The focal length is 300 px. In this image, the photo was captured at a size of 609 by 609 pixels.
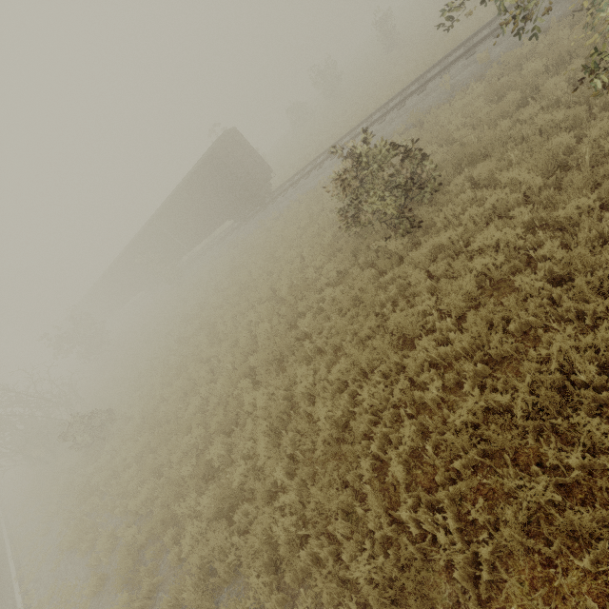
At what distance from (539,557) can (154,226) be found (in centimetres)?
2744

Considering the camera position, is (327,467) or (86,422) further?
(86,422)

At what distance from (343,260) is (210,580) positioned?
8.87 metres

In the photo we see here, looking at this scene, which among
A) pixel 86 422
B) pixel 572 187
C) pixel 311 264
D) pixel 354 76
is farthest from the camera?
pixel 354 76

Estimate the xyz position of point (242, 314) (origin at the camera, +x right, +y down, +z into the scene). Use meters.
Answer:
(-2.77, 0.44, 13.52)

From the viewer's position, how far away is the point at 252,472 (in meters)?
6.91

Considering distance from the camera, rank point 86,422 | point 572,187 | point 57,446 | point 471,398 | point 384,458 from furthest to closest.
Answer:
1. point 57,446
2. point 86,422
3. point 572,187
4. point 384,458
5. point 471,398

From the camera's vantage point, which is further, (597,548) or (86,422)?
(86,422)

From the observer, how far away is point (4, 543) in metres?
15.9

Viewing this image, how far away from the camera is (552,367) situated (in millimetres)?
3947

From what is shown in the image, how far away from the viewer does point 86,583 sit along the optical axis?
885 cm

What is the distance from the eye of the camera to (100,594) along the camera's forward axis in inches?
320

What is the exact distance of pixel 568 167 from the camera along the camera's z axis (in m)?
6.52

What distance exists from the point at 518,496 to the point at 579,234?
4.23 m

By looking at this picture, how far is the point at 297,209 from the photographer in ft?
55.7

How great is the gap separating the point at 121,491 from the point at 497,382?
12.1m

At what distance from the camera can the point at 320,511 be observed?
520 cm

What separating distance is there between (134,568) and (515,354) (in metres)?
10.2

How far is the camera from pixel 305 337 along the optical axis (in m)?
9.34

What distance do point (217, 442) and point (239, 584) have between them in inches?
124

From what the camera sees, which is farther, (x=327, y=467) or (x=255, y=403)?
(x=255, y=403)

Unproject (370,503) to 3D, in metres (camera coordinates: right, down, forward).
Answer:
(1.00, 3.01, 4.60)

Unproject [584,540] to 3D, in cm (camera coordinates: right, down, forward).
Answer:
(303, 256, 329)
